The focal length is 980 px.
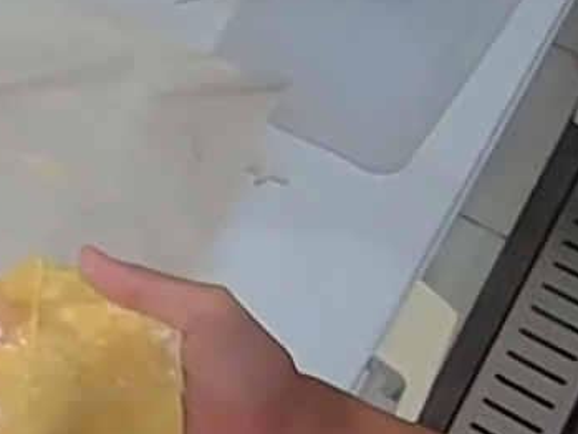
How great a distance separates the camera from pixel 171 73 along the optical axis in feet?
2.246

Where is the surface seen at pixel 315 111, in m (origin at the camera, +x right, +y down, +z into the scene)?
(0.018, -0.073, 0.684)

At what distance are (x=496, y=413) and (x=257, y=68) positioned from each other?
0.947 m

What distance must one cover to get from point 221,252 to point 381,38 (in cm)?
19.3

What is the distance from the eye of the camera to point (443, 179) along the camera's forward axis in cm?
69.8

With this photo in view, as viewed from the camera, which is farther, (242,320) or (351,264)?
(351,264)

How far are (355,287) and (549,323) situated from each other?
93.5cm

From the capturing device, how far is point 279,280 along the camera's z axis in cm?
67.8

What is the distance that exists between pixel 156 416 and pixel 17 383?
0.190 ft

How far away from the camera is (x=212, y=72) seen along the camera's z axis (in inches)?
27.10

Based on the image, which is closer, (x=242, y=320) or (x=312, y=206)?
(x=242, y=320)

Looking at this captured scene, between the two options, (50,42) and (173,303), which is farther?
(50,42)

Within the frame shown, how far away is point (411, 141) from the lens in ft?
2.278

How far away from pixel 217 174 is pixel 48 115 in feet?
0.417

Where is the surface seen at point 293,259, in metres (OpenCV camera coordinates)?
(0.003, 0.029, 0.675)

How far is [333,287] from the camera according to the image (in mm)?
673

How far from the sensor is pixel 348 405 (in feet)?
1.373

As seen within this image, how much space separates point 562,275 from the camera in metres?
1.564

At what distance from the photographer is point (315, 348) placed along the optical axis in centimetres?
67.6

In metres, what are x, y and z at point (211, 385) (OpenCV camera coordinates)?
(-0.031, 0.067, 0.391)

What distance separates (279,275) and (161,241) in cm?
8.5
